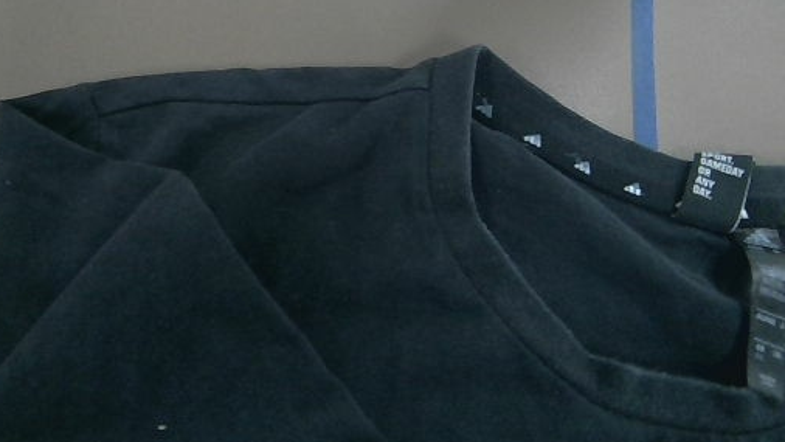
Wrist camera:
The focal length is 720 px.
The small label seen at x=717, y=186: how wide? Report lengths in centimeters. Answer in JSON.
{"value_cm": 2.1}
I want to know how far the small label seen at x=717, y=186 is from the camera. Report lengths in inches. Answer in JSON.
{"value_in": 10.6}
